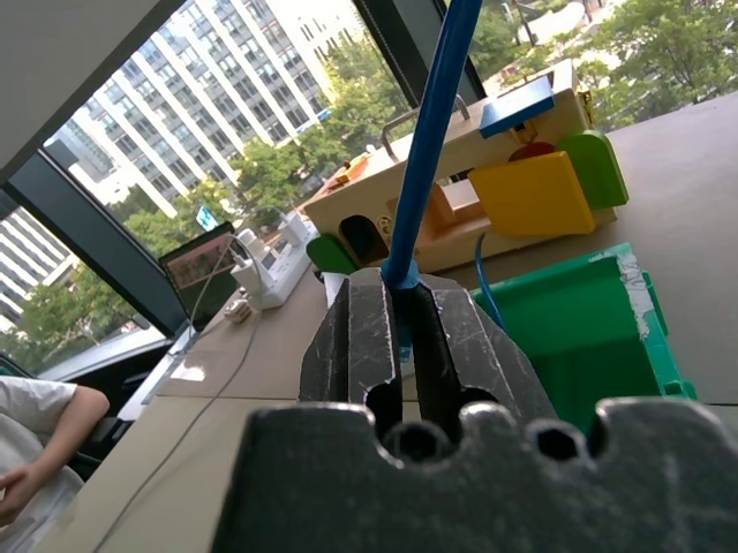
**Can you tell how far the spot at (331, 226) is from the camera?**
22.8 inches.

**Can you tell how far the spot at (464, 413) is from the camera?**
2.4 inches.

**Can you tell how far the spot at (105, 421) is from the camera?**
41.0 inches.

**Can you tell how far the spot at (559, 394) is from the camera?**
12.2 inches.

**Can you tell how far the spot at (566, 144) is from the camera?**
15.8 inches.

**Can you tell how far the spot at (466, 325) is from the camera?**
3.0 inches.

